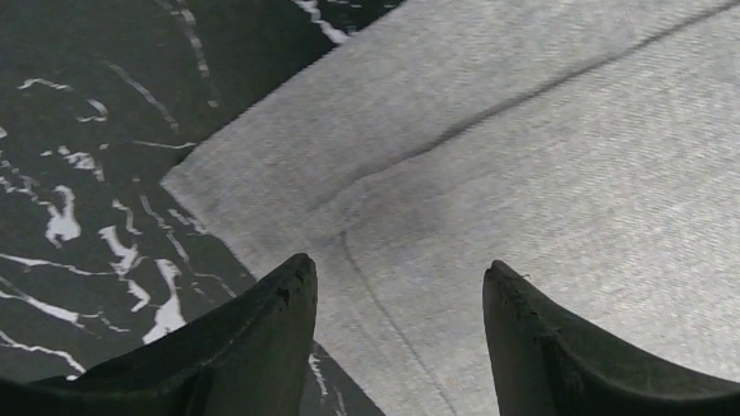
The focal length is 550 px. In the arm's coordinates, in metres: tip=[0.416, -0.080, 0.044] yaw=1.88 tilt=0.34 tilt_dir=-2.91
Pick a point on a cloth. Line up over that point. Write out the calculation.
Cloth: pixel (643, 112)
Where the gripper would land: (395, 211)
Gap right in the picture ≈ 0.071 m
Gap up in the picture ≈ 0.032 m
Picture right, in the arm's axes = (cos(yaw), sin(yaw)) = (cos(1.88), sin(1.88)) = (-0.304, 0.953)
Picture up, in the arm's axes = (-sin(yaw), cos(yaw)) = (-0.953, -0.304)
Move = gap right × picture right + gap up × picture up = 0.071 × (-0.304, 0.953) + 0.032 × (-0.953, -0.304) = (-0.052, 0.058) m
Target = tip + move = (0.416, -0.080) + (-0.052, 0.058) = (0.364, -0.022) m
Distance to move = √((-0.052)² + 0.058²) = 0.078 m
Lined up before the move (within 0.02 m)? 0.078 ≥ 0.02, so no
